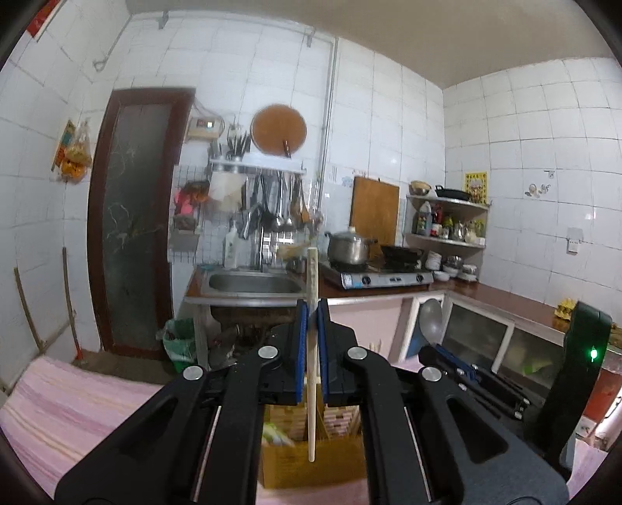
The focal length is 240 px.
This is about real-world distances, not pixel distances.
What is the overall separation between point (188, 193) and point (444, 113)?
253.3 cm

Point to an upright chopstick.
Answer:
(312, 389)

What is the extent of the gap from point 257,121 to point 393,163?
112.4 centimetres

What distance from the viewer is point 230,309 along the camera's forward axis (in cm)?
100.2

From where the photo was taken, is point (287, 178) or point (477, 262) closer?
point (287, 178)

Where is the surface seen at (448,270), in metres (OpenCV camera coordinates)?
(1.173, 0.200, 1.798)

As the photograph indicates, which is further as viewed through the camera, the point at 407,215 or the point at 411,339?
the point at 407,215

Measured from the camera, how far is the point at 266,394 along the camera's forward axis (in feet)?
0.21

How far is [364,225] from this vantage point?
1.74 metres

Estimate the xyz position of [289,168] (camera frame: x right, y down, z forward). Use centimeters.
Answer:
(-13.2, -49.2, 144.4)

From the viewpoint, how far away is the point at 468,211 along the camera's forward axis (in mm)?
1721

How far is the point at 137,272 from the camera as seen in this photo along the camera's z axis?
1.26 meters

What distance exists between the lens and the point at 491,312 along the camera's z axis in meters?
1.07

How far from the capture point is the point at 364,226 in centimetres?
174.6

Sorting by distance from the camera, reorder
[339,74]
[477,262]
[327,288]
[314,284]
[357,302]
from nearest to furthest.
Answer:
[314,284], [357,302], [327,288], [339,74], [477,262]

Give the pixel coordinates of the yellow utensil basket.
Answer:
(311, 466)

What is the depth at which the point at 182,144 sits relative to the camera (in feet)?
4.05

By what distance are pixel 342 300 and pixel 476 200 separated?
5.317 ft

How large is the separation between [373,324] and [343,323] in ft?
0.72
